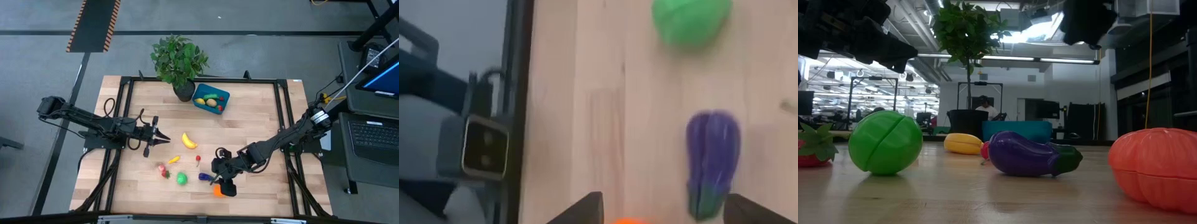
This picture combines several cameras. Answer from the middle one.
Along where the gripper points, the separation between its tips and the purple eggplant at (712,177) is 3.5 in.
In the left-right direction, the purple eggplant at (712,177) is displaced from the claw by 1.4 in right.
